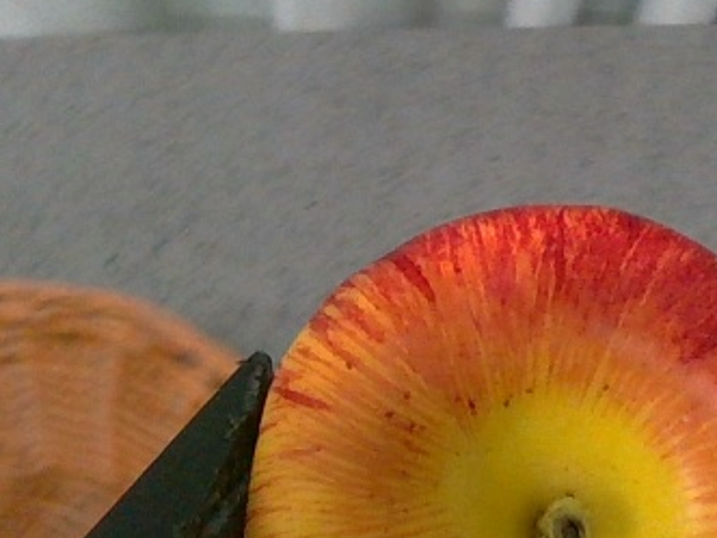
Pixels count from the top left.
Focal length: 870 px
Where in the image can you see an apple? (566, 502)
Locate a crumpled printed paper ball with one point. I don't see any crumpled printed paper ball in this image.
